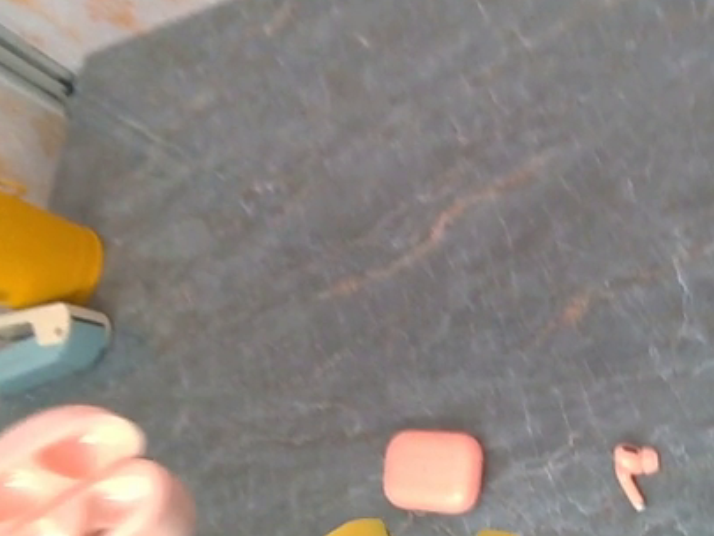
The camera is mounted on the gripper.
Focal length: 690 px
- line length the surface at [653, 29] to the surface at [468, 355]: 0.236 metres
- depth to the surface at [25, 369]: 0.601 metres
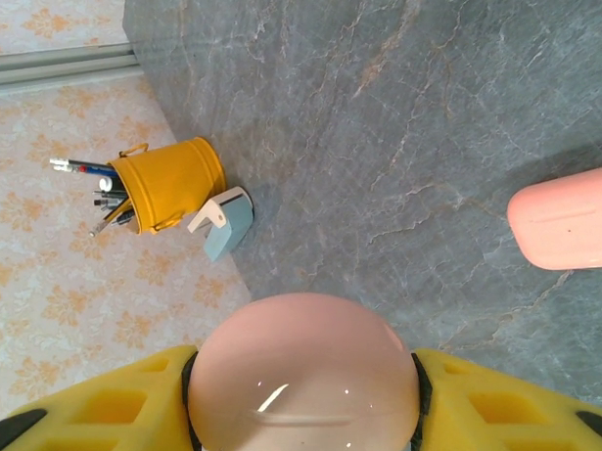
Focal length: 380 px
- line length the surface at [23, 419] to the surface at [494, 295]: 0.245 metres
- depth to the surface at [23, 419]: 0.062 metres
